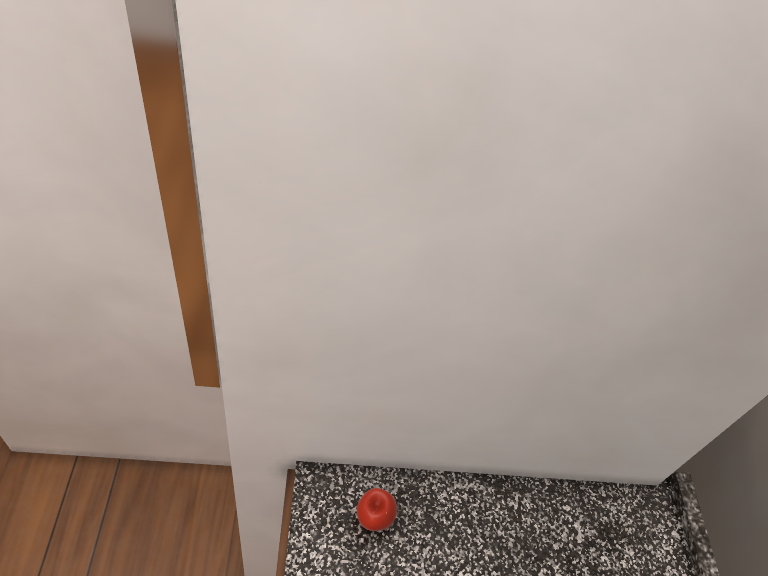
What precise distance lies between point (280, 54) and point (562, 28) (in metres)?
0.233

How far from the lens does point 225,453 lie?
205.1 centimetres

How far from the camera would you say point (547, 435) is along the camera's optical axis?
1.110 m

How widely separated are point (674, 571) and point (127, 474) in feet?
5.256

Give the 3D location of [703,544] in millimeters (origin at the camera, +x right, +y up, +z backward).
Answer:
(579, -465, -1188)

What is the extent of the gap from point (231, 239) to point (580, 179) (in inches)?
14.96

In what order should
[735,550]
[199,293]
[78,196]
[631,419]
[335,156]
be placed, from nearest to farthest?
1. [335,156]
2. [199,293]
3. [631,419]
4. [78,196]
5. [735,550]

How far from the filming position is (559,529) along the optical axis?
3.919 feet

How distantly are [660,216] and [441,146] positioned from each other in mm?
256

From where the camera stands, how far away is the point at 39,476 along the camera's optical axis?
6.645ft

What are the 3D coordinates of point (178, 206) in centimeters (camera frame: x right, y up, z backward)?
(-23.6, 9.3, -75.1)

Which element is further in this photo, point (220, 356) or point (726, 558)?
point (726, 558)

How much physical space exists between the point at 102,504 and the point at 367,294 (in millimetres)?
1595

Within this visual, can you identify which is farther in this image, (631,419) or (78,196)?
(78,196)

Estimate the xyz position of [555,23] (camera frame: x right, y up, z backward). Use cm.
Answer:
(13.8, 21.2, -52.6)

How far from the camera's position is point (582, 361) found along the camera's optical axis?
0.924m

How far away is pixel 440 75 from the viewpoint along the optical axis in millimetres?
565

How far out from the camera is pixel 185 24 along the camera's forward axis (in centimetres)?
53.2

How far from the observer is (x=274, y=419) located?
1079mm

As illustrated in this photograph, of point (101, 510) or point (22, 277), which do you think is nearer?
point (22, 277)

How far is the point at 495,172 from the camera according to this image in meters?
0.651

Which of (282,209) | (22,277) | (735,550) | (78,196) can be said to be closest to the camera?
(282,209)

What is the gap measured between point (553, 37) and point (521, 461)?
0.848 m
